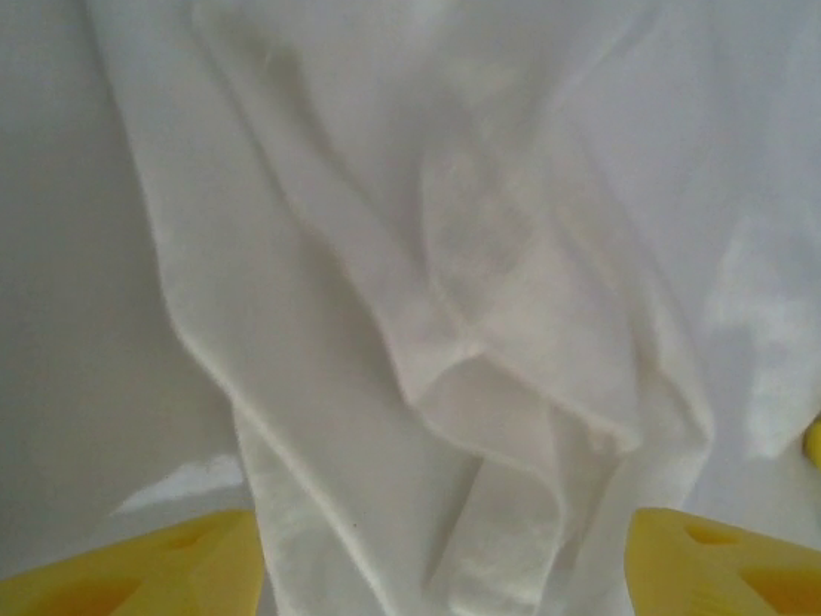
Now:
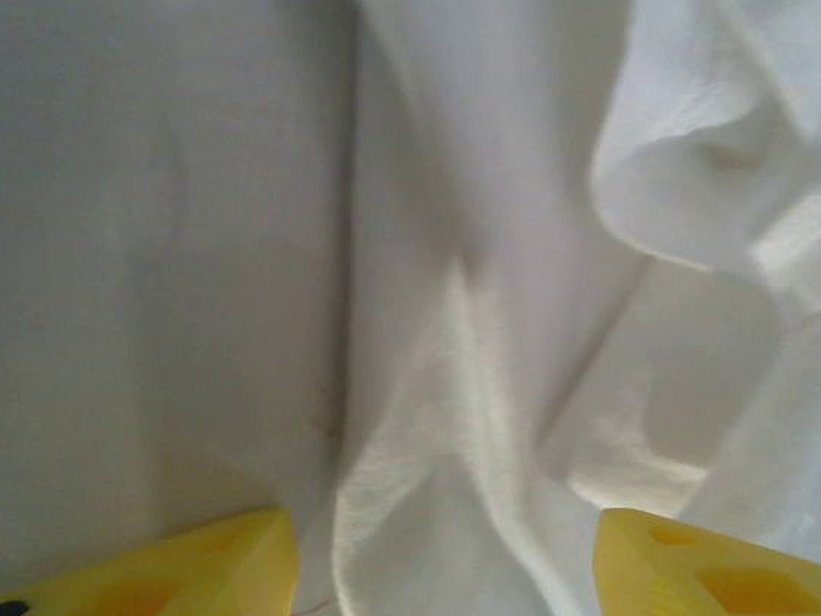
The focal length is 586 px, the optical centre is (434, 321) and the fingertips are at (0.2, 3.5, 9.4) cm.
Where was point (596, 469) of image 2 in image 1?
[468, 598]
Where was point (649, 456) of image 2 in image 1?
[505, 584]
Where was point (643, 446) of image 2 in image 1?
[499, 576]
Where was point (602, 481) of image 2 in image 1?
[474, 610]
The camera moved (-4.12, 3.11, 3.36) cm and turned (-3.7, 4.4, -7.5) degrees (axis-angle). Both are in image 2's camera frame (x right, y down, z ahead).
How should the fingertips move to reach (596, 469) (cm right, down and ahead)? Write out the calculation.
Same point in image 1: (468, 598)
Lens distortion: small
With the camera's turn undone = (468, 598) rotated by (3.7, -4.4, 7.5) degrees = (390, 552)
Parallax in x = 390 - 596 = -206 px
Pixels from centre = 390 - 434 = -44 px
Depth = (focal length * move right - pixels from centre * move ahead) / parallax = (586 * (-4.12) - (-44) * 3.36) / (-206) = (-2414.32 - (-147.84)) / (-206) = -2266.48 / (-206) = 11.0 cm
Right of the camera = (x - centre x) * depth / focal length = (596 - 434) * 11.0 / 586 = 3.0 cm
Down from the camera = (y - centre y) * depth / focal length = (469 - 321) * 11.0 / 586 = 2.8 cm
From the fingertips = (right, down, depth) - fingertips = (3.0, 2.8, 11.0) - (0.2, 3.5, 9.4) = (2.8, -0.7, 1.6) cm
Between the fingers? no
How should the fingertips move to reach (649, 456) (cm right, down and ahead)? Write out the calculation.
Same point in image 1: (505, 584)
Lens distortion: small
With the camera's turn undone = (505, 584) rotated by (3.7, -4.4, 7.5) degrees = (427, 543)
Parallax in x = 427 - 649 = -222 px
Pixels from centre = 427 - 434 = -7 px
Depth = (focal length * move right - pixels from centre * move ahead) / parallax = (586 * (-4.12) - (-7) * 3.36) / (-222) = (-2414.32 - (-23.52)) / (-222) = -2390.8 / (-222) = 10.8 cm
Right of the camera = (x - centre x) * depth / focal length = (649 - 434) * 10.8 / 586 = 4.0 cm
Down from the camera = (y - centre y) * depth / focal length = (456 - 321) * 10.8 / 586 = 2.5 cm
From the fingertips = (right, down, depth) - fingertips = (4.0, 2.5, 10.8) - (0.2, 3.5, 9.4) = (3.8, -1.0, 1.4) cm
Between the fingers? no
